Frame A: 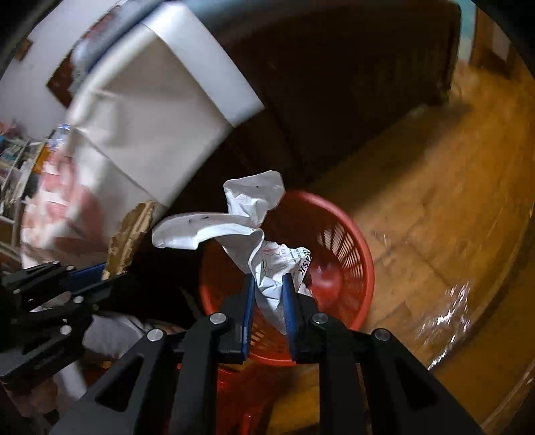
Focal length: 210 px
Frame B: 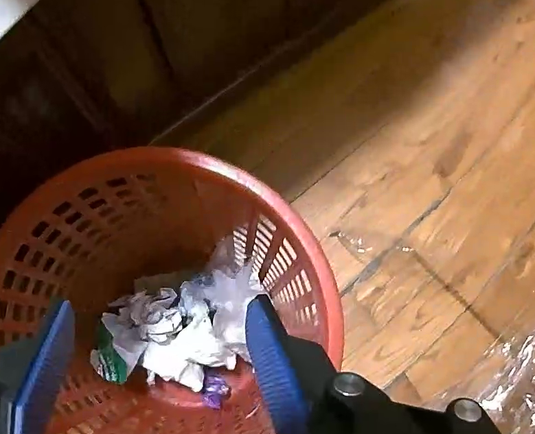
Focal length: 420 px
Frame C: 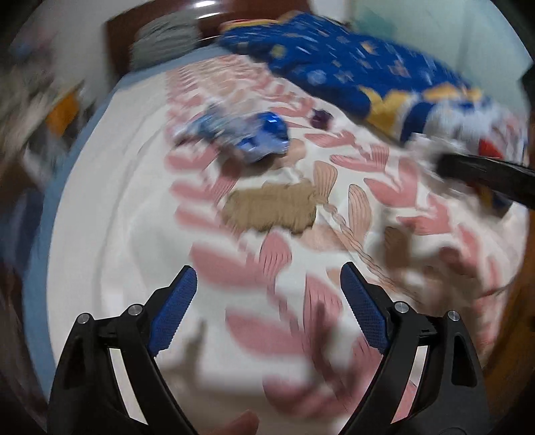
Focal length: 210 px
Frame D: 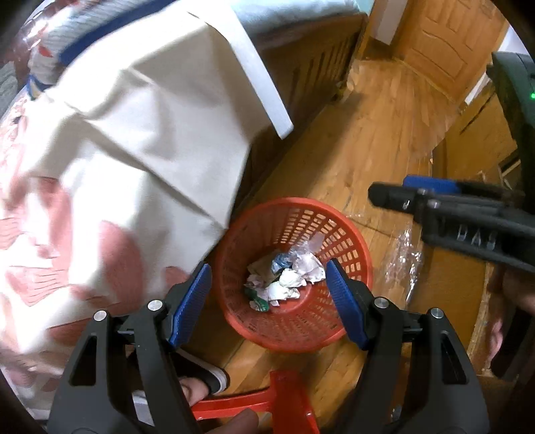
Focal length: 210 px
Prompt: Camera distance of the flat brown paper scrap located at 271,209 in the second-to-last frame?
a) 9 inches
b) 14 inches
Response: a)

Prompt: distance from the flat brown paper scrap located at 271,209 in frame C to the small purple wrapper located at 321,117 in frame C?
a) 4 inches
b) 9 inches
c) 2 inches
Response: b)

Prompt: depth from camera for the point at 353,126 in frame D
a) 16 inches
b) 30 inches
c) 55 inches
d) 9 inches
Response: b)

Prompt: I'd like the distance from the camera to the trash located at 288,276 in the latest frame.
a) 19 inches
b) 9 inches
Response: a)

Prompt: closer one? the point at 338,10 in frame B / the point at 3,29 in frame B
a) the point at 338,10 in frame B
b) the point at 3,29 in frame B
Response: b)

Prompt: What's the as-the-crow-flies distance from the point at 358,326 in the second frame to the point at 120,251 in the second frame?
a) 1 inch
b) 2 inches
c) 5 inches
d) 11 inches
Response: d)

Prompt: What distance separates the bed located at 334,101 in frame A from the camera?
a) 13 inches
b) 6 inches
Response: a)

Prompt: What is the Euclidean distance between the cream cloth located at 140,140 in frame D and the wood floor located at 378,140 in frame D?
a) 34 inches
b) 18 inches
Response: a)

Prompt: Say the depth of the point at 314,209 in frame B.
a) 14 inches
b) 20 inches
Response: b)

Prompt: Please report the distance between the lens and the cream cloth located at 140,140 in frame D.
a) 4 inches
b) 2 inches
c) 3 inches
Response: a)

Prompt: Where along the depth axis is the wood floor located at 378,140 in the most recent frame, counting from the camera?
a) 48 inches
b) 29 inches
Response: b)

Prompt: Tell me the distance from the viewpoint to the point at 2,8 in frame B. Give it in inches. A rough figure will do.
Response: 6 inches

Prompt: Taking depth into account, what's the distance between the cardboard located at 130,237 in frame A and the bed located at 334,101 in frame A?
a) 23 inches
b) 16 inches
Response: b)

